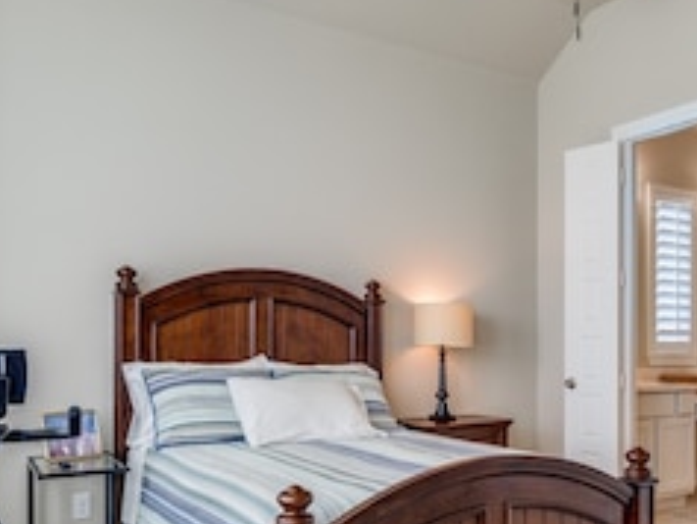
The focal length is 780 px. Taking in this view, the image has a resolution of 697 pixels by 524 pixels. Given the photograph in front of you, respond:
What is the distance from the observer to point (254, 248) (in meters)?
4.47

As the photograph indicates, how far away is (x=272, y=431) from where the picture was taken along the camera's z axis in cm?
361

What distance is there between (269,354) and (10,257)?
1.33 metres

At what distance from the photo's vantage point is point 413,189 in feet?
16.5

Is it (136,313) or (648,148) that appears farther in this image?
(648,148)

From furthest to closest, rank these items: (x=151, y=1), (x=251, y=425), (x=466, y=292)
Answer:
1. (x=466, y=292)
2. (x=151, y=1)
3. (x=251, y=425)

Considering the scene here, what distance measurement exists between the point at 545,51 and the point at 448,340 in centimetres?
214

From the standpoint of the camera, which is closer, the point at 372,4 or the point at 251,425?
the point at 251,425

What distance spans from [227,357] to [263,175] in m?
1.04

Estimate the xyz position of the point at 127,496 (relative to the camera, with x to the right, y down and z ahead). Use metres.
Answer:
(-1.02, 1.13, 3.78)

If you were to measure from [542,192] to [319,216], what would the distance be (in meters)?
1.75

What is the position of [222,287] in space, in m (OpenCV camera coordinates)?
(-0.64, 0.16, 4.31)

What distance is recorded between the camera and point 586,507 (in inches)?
104

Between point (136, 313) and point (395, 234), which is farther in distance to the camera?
point (395, 234)

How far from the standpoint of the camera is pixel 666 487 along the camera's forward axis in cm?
508

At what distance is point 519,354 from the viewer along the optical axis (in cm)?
535

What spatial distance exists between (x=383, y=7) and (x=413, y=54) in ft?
1.41

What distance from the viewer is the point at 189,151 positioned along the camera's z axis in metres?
4.36

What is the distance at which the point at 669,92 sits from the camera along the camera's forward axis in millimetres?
4443

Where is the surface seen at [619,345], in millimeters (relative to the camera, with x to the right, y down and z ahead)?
(1668, 518, 4577)

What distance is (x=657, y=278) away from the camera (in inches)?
230

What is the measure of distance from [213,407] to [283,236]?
1.21 metres

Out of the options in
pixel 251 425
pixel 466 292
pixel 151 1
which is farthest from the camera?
pixel 466 292
